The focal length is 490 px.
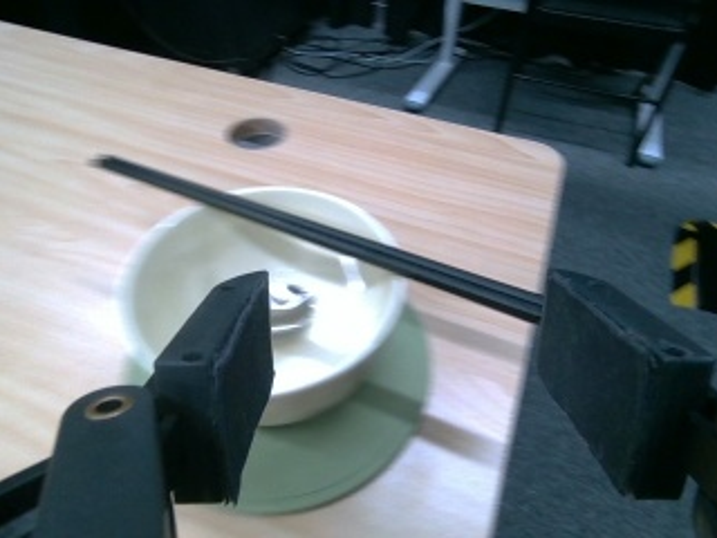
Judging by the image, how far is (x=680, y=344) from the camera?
67 millimetres

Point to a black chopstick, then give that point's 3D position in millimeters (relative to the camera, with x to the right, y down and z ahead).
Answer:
[319, 236], at (-17, -14, 213)

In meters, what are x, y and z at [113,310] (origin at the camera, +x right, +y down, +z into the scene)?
(-0.144, 0.024, 0.288)

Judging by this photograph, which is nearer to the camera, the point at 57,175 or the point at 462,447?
the point at 462,447

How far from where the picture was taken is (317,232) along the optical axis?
21.4 cm

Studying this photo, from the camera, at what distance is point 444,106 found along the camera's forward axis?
5.579 feet

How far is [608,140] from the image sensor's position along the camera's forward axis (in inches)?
63.11

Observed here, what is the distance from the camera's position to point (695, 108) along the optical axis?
5.761 ft

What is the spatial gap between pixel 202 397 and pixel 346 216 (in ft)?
0.62

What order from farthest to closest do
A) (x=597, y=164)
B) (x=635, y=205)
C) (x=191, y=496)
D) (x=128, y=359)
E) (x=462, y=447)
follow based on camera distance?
1. (x=597, y=164)
2. (x=635, y=205)
3. (x=128, y=359)
4. (x=462, y=447)
5. (x=191, y=496)

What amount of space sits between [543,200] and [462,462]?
8.53 inches

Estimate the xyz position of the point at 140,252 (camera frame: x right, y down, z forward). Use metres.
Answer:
(-0.099, -0.008, 0.222)

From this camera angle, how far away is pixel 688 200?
140.3 centimetres

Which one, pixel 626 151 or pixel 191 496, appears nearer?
pixel 191 496

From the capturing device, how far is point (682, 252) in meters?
1.25

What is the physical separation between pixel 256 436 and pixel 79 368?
10.7cm

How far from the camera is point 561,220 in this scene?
133.3cm

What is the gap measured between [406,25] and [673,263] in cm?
136.1
